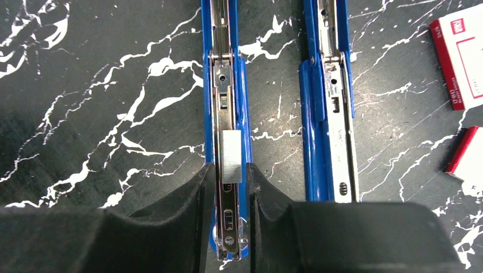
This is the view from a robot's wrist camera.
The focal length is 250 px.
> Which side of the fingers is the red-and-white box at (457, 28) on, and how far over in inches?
6.4 inches to the right
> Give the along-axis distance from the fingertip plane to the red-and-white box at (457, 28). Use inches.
3.4 inches
